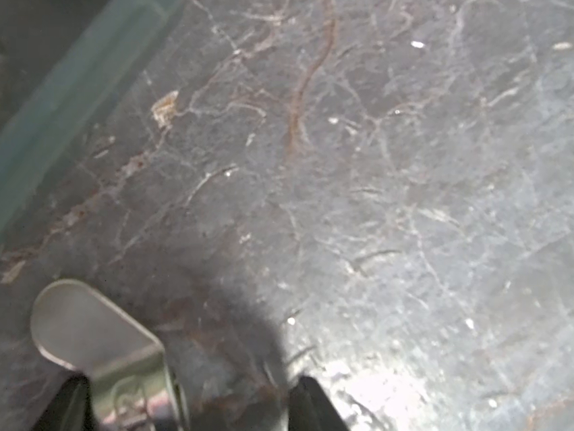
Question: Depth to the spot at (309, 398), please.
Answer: 93 millimetres

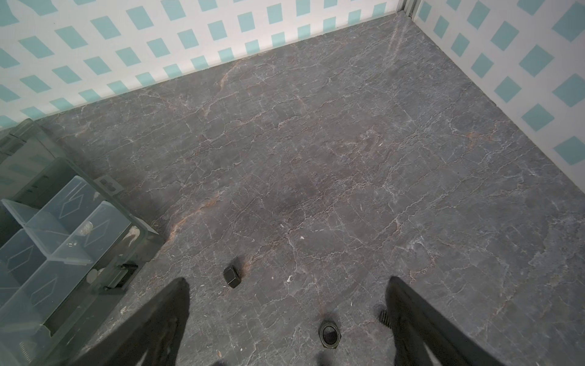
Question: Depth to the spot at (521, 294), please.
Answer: 215 millimetres

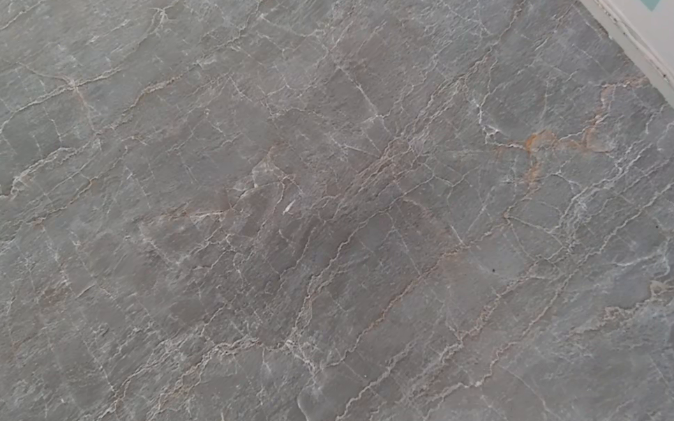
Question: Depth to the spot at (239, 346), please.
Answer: 222 millimetres

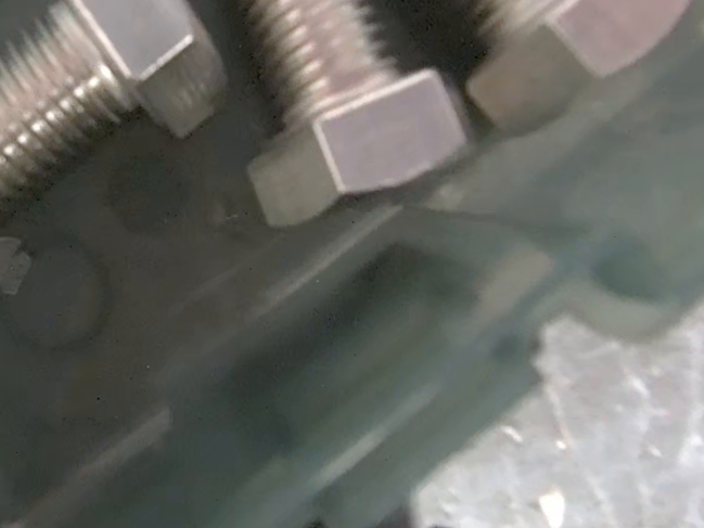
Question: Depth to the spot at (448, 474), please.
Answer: 111 millimetres

